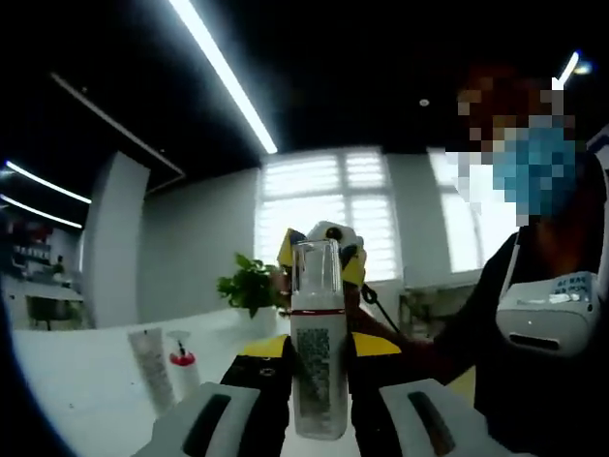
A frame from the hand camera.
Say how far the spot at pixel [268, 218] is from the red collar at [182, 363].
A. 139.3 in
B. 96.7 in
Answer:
B. 96.7 in
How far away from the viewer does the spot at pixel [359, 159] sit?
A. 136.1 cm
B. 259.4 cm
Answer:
B. 259.4 cm
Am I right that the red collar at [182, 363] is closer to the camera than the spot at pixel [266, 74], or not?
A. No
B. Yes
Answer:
B. Yes
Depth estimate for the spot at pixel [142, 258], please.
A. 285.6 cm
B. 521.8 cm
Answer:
A. 285.6 cm
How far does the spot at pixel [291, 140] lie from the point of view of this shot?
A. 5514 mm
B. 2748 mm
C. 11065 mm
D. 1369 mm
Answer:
B. 2748 mm
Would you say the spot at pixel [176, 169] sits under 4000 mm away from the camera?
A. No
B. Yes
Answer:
B. Yes
